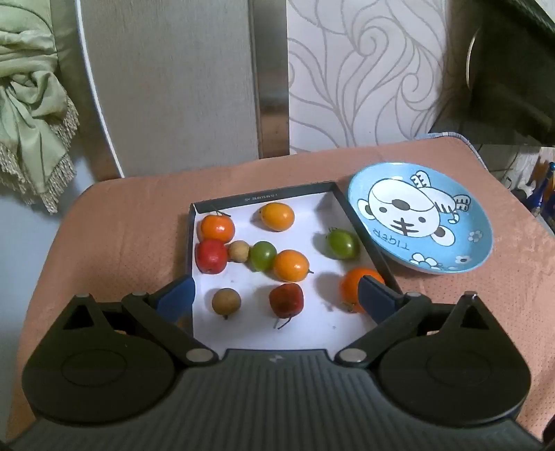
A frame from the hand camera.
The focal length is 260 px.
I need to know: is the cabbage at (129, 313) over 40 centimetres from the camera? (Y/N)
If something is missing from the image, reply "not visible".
not visible
Find a blue tiger plate. Give the pixel, then the depth in centimeters. If something is missing from the image, reply "not visible".
(482, 243), 24.1 centimetres
How far away from the viewer does the spot at pixel (451, 196) sit, in centimeters? Leave out the unit.
31.3
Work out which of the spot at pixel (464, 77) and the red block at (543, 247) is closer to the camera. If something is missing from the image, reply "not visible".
not visible
Find a green fruit and give the pixel. If something is missing from the image, reply "not visible".
(342, 244)
Give me the range from the camera to the orange at (350, 286). Answer in centimeters. Leave out the unit. If something is missing from the image, reply "not visible".
20.2
Where in the image do you see a pink-covered table, and how far from the camera (in centimeters)? If something is missing from the image, reply "not visible".
(132, 215), 32.7 centimetres
